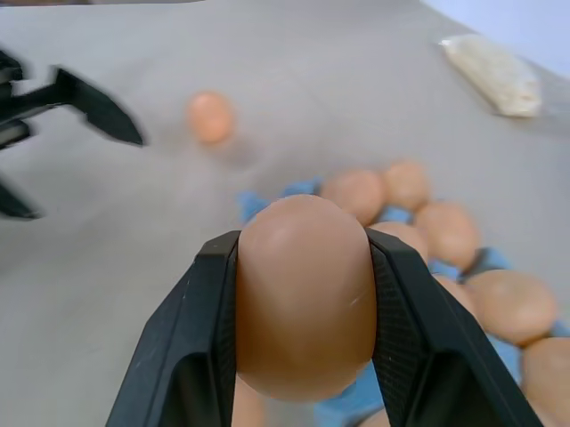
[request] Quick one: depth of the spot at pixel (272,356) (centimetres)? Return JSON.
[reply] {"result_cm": 8}
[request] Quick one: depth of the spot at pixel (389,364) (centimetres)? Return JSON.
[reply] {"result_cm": 7}
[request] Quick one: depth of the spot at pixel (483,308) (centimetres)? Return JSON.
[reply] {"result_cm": 19}
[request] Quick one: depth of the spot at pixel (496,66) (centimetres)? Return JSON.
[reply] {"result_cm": 45}
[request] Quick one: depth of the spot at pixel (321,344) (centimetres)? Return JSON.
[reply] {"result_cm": 7}
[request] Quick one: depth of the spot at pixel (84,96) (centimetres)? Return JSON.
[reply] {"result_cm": 23}
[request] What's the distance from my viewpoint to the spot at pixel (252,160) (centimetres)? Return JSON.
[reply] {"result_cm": 32}
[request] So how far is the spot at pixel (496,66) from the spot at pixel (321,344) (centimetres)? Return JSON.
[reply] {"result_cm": 51}
